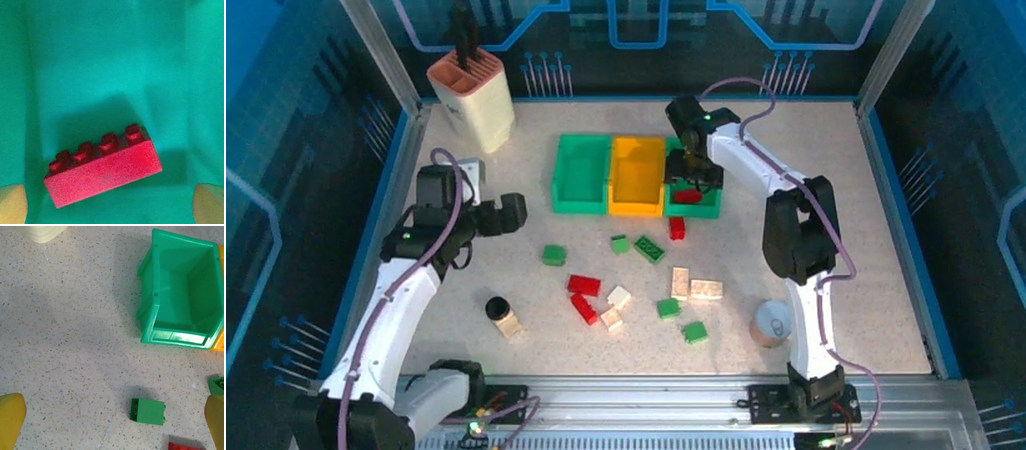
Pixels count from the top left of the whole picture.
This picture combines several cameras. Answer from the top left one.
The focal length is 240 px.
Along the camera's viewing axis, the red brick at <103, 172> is 132 mm out.
